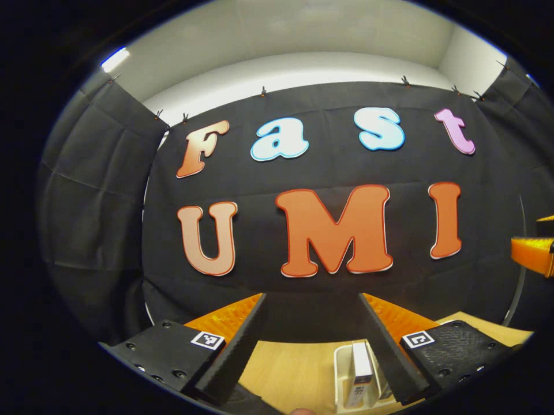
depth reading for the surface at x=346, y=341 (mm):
512
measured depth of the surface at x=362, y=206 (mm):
505
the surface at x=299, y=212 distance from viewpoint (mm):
568
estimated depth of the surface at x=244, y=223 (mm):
628
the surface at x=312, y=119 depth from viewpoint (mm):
633
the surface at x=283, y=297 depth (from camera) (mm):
561
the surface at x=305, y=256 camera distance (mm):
546
